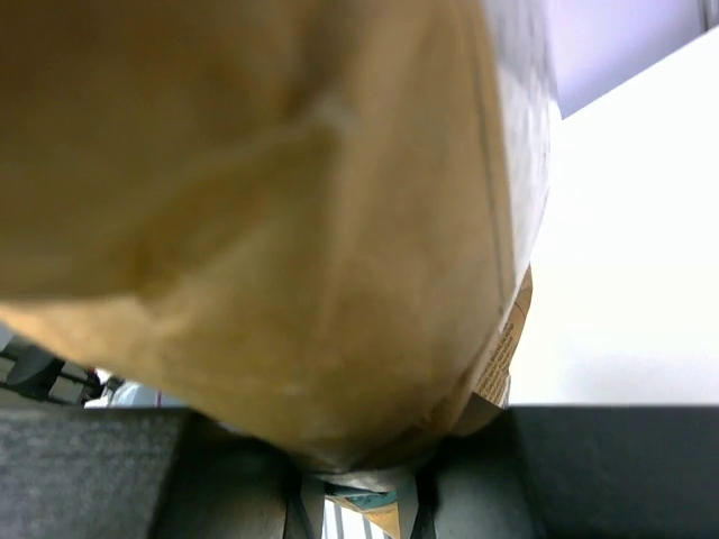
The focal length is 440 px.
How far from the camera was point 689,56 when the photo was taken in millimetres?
644

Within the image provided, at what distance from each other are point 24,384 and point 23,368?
137 mm

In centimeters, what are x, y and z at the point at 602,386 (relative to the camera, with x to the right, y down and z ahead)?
(21.0, 9.9, 38.4)

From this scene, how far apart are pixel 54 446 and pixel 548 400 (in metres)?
0.430

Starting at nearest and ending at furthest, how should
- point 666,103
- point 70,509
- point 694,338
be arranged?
point 70,509
point 694,338
point 666,103

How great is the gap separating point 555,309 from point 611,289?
58 mm

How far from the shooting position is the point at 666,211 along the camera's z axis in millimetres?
476

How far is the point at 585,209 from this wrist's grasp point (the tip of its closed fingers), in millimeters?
493

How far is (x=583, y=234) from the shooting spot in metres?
0.517

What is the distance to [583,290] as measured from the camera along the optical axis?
46.3 centimetres

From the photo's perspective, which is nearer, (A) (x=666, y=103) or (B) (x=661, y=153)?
(B) (x=661, y=153)

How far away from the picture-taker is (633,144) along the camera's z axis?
58.1 cm

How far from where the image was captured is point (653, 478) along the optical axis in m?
0.030

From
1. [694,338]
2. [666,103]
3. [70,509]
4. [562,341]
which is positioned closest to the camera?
[70,509]

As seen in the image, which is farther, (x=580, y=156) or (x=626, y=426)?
(x=580, y=156)

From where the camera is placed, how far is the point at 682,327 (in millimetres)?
383

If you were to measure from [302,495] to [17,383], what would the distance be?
2.311m

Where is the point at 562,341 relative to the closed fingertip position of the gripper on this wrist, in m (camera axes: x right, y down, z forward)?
(0.199, 0.048, 0.287)

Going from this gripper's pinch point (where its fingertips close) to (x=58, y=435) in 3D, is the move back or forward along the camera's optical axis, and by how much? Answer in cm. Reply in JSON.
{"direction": "back", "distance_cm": 11.7}

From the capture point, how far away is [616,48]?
702 mm

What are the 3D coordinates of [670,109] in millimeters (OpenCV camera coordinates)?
(415, -223, 589)

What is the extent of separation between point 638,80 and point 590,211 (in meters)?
0.299

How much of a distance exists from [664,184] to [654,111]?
0.165 meters

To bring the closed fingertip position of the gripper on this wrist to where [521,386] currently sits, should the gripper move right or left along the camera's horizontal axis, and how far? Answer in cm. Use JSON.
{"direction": "right", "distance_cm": 15.5}

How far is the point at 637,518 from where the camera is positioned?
0.029 meters

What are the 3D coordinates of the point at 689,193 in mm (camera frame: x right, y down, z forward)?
(357, -89, 477)

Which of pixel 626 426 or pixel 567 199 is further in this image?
pixel 567 199
